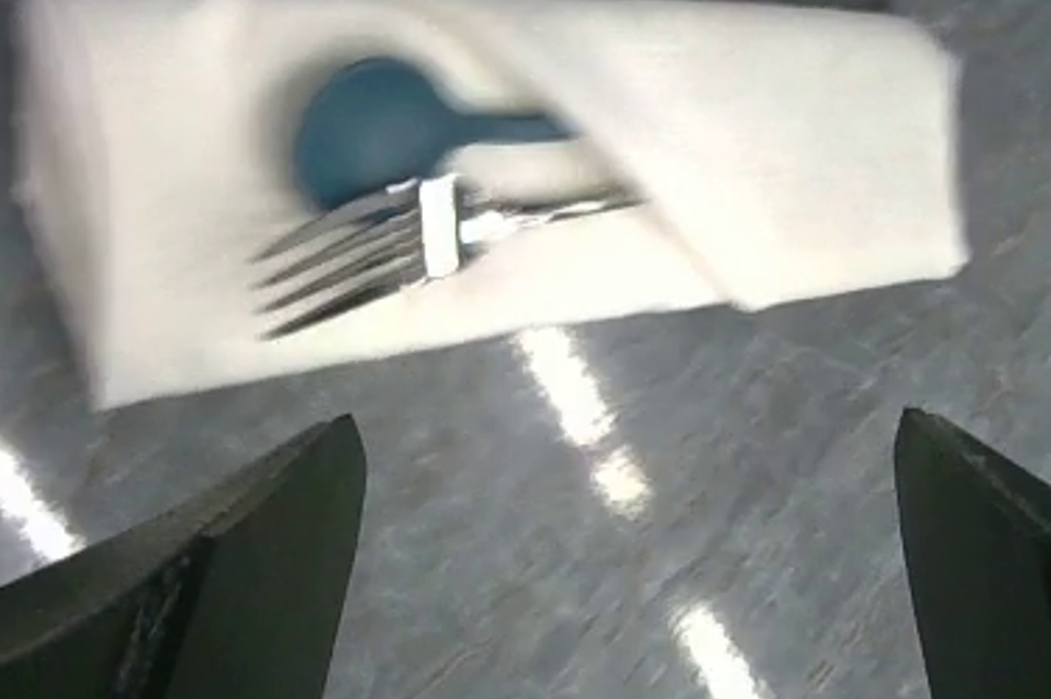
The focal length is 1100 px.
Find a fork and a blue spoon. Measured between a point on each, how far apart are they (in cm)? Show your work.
Fork: pixel (403, 236), depth ≈ 27.1 cm
Blue spoon: pixel (378, 130), depth ≈ 26.0 cm
Gap in the image plane ≈ 2.5 cm
Depth gap = 27.1 - 26.0 = 1.1 cm
Distance = √(gap in the image plane² + depth gap²) = √(2.5² + 1.1²) = 2.7 cm
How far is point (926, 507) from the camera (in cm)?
13.7
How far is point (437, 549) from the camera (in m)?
0.316
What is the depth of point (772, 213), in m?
0.314
